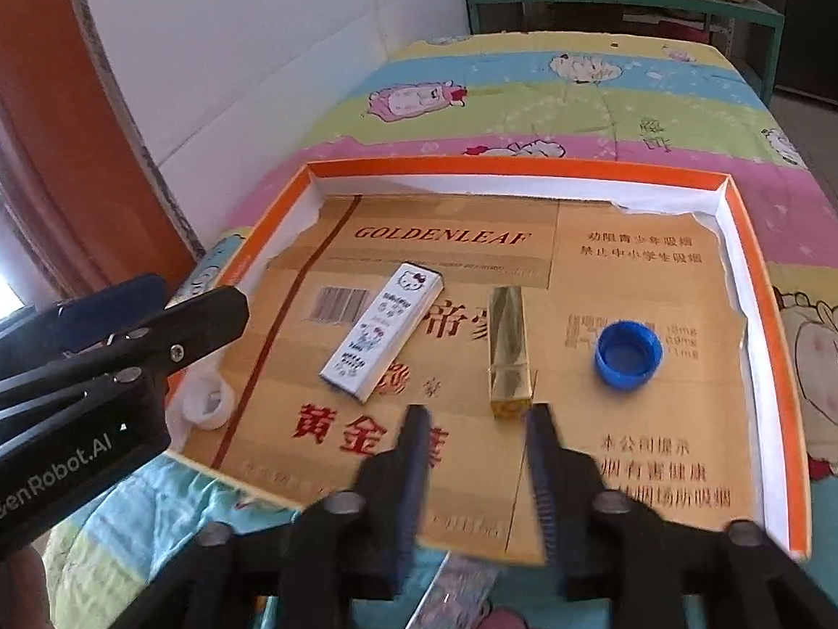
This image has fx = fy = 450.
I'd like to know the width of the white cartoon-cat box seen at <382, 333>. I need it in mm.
27
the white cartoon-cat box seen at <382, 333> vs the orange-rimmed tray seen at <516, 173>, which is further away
orange-rimmed tray
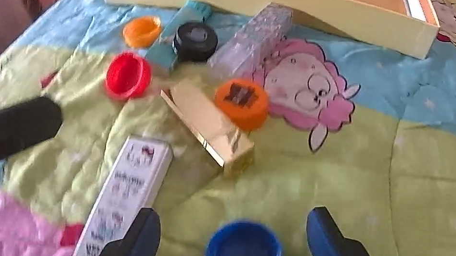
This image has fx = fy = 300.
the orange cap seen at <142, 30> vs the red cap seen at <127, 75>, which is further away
orange cap
